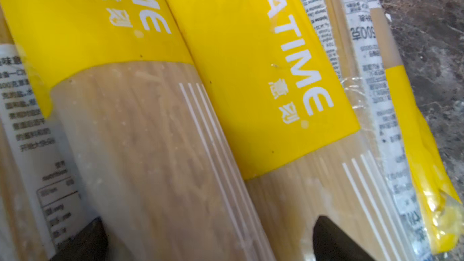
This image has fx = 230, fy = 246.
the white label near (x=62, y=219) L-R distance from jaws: Left 2.2 in
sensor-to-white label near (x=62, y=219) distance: 3.5 in
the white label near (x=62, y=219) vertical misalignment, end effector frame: Up 0.4 in
